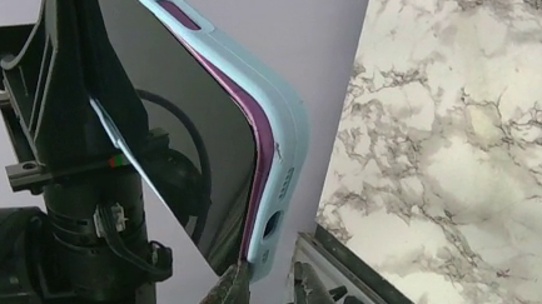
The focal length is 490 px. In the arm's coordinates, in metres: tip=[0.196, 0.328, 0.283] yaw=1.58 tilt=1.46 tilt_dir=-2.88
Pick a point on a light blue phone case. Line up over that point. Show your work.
Light blue phone case: pixel (279, 100)
Spot straight below the gripper: (273, 274)
Gap right in the picture ~ 0.045 m
Gap up in the picture ~ 0.028 m
Picture right, in the arm's axes = (cos(yaw), sin(yaw)) = (cos(1.58), sin(1.58)) = (-0.009, 1.000)
Picture up, in the arm's axes = (-sin(yaw), cos(yaw)) = (-1.000, -0.009)
Move = gap right * picture right + gap up * picture up = 0.045 * (-0.009, 1.000) + 0.028 * (-1.000, -0.009) = (-0.028, 0.045) m
New position = tip + move = (0.196, 0.328) + (-0.028, 0.045) = (0.168, 0.373) m
Distance to move = sqrt((-0.028)**2 + 0.045**2) = 0.053 m
Lined up to begin with (within 0.02 m)? 0.053 >= 0.02, so no
